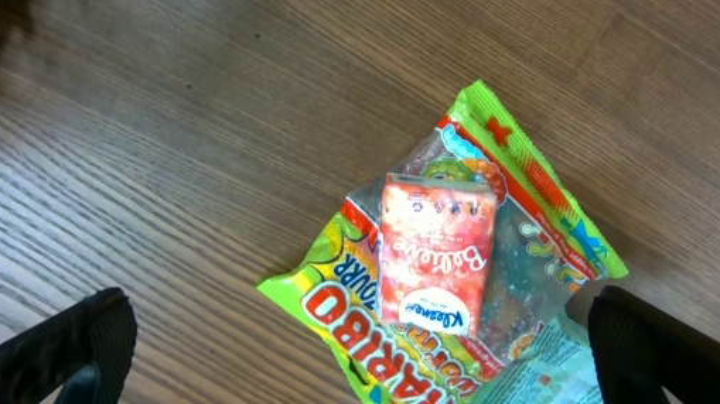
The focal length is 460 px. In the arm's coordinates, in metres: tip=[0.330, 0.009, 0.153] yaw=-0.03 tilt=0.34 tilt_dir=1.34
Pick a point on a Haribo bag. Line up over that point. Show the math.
Haribo bag: at (409, 363)
Spot straight below the gripper: (342, 173)
Error right in the picture ≈ 0.037 m
Error up in the picture ≈ -0.101 m
Picture right, in the arm's axes = (cos(yaw), sin(yaw)) = (cos(-0.03), sin(-0.03)) = (1.000, -0.030)
Picture up, in the arm's axes = (-sin(yaw), cos(yaw)) = (0.030, 1.000)
Move = error right · picture right + error up · picture up = 0.037 · (1.000, -0.030) + (-0.101) · (0.030, 1.000) = (0.034, -0.102) m
New position = tip + move = (0.330, 0.009) + (0.034, -0.102) = (0.364, -0.093) m
Distance to move = √(0.034² + (-0.102)²) = 0.108 m
Lined up before the move (within 0.02 m)? 0.108 ≥ 0.02, so no
